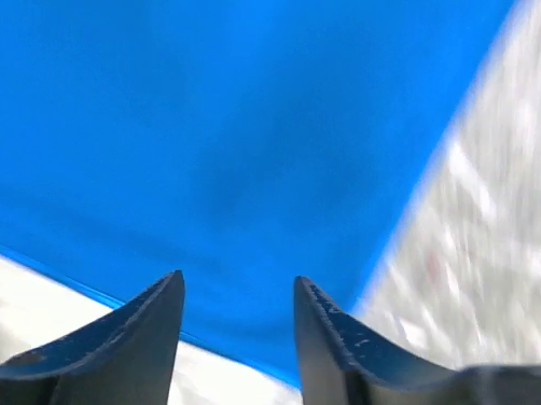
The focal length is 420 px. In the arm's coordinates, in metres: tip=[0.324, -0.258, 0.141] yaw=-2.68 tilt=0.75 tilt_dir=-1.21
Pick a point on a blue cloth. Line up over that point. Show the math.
Blue cloth: pixel (120, 129)
Spot straight below the gripper: (228, 235)
Error right in the picture ≈ -0.067 m
Error up in the picture ≈ 0.066 m
Picture right, in the arm's axes = (cos(yaw), sin(yaw)) = (cos(-2.68), sin(-2.68)) = (-0.895, -0.445)
Picture up, in the arm's axes = (-sin(yaw), cos(yaw)) = (0.445, -0.895)
Move = error right × picture right + error up × picture up = -0.067 × (-0.895, -0.445) + 0.066 × (0.445, -0.895) = (0.089, -0.029) m
Target = tip + move = (0.324, -0.258) + (0.089, -0.029) = (0.413, -0.287) m
Length of the move = √(0.089² + (-0.029)²) = 0.094 m
Lined up already (within 0.02 m)? 0.094 ≥ 0.02, so no
